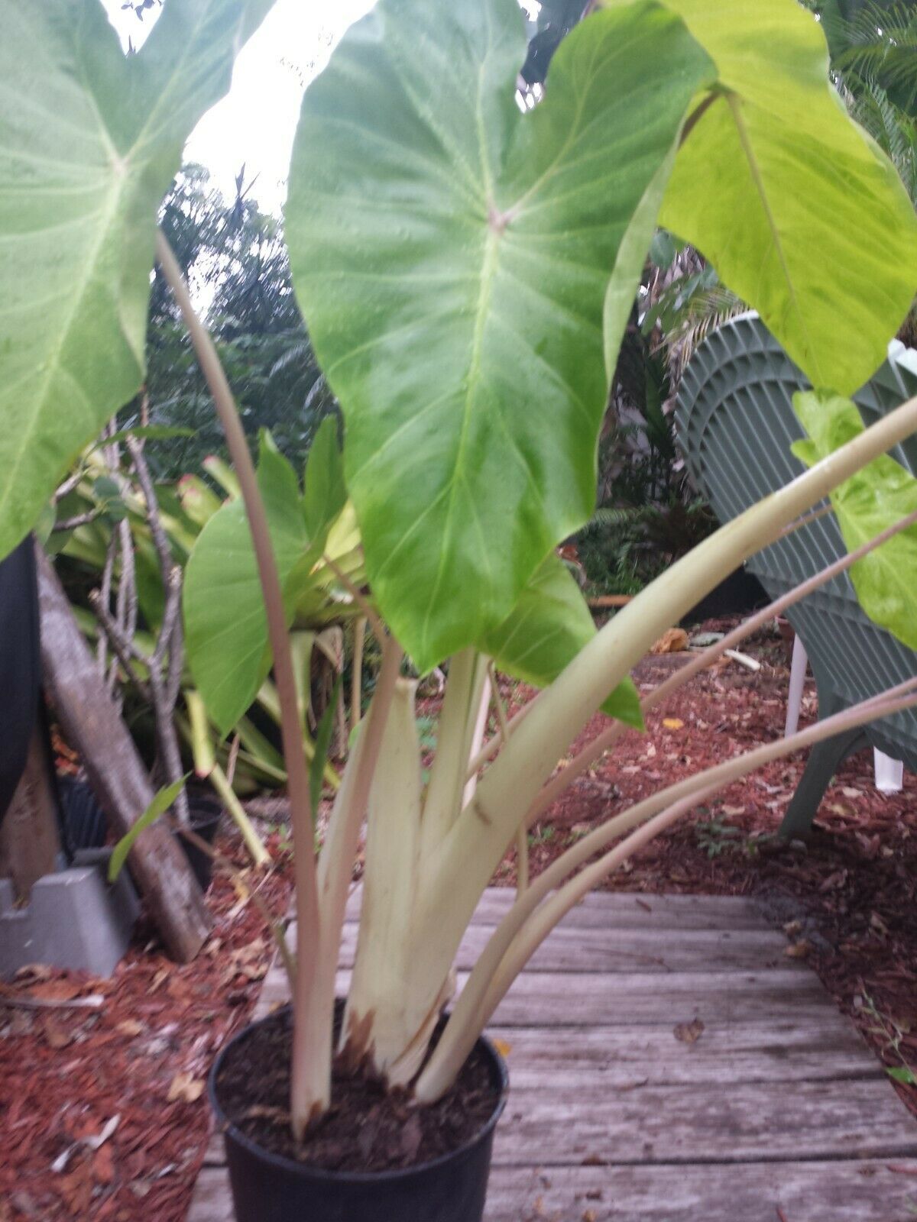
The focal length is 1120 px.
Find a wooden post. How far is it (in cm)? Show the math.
Location: (116, 771)
Edges: (40, 547), (193, 955)
Span in pixels = sqrt((193 - 40)^2 + (955 - 547)^2) = 436 px
Physical span: about 53.3 cm
Distance = focal length * physical span / span in pixels = 1120 * 53.3 / 436 = 136.9 cm
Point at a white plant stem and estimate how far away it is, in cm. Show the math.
Location: (291, 738)
Edges: (163, 237), (322, 1111)
Span in pixels = sqrt((322 - 163)^2 + (1111 - 237)^2) = 888 px
Physical span: about 65.8 cm
Distance = focal length * physical span / span in pixels = 1120 * 65.8 / 888 = 83.0 cm
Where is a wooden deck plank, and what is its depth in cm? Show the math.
Location: (641, 996)
Edges: (264, 996), (831, 1006)
Span in pixels = sqrt((831 - 264)^2 + (1006 - 996)^2) = 567 px
Physical span: about 65.5 cm
Distance = focal length * physical span / span in pixels = 1120 * 65.5 / 567 = 129.4 cm
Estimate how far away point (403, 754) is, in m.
0.94
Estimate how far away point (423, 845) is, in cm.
93.9
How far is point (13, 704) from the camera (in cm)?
124.5
